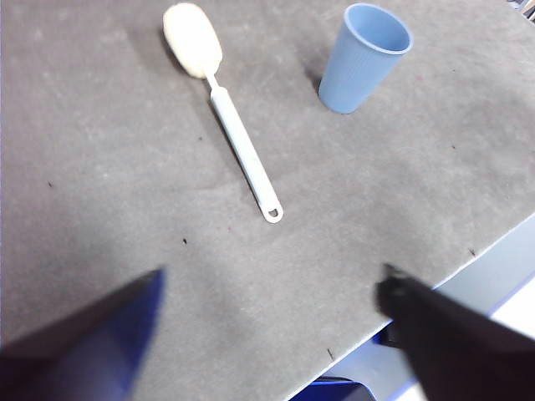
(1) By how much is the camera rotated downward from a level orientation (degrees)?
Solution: Roughly 55 degrees
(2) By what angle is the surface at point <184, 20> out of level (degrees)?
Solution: Roughly 12 degrees
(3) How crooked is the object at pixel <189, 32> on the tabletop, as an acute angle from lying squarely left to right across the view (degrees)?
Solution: Roughly 56 degrees
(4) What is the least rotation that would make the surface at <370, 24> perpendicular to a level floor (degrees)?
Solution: Roughly 13 degrees
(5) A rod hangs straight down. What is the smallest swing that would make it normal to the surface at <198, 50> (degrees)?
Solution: Roughly 45 degrees
